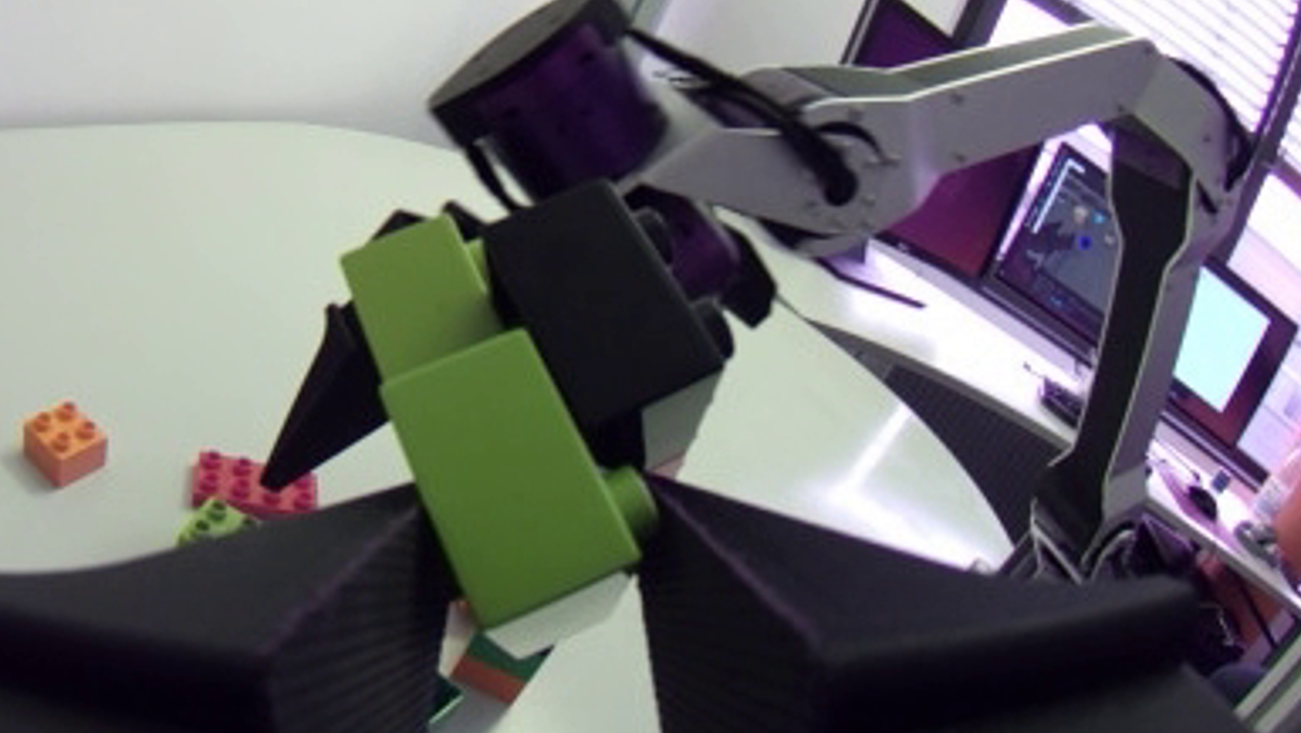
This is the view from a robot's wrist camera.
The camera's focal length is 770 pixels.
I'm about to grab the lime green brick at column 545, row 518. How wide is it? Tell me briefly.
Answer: roughly 2.0 cm
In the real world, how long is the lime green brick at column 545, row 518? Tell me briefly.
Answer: around 3.2 cm
